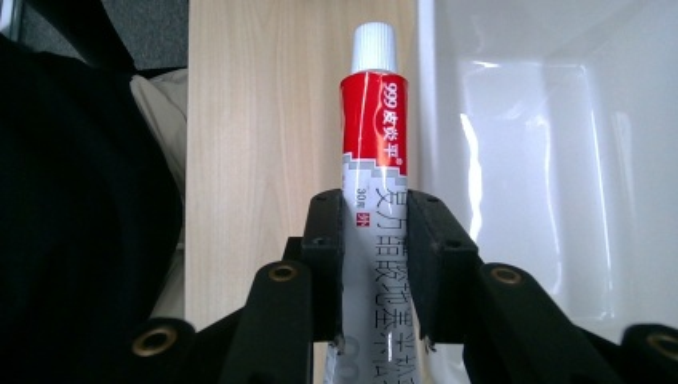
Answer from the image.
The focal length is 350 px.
Taking 40 cm as the threshold, is pixel (295, 108) beyond it from the camera? (yes/no)
No

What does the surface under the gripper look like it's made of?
It looks like light-coloured wood or a wood-effect laminate.

What's the depth of pixel (597, 176) in this frame?
28.2 cm

Of pixel (445, 311) and the pale wooden table at (264, 120), which lies nearer to the camera?
Pixel (445, 311)

distance camera pixel (131, 284)
32.0 cm

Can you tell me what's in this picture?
A black gripper is around a red and white tube with Chinese writing, above a pale wooden table with a glossy white bin on the right and dark fabric on the left.

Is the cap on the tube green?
No, the cap on the tube is white.

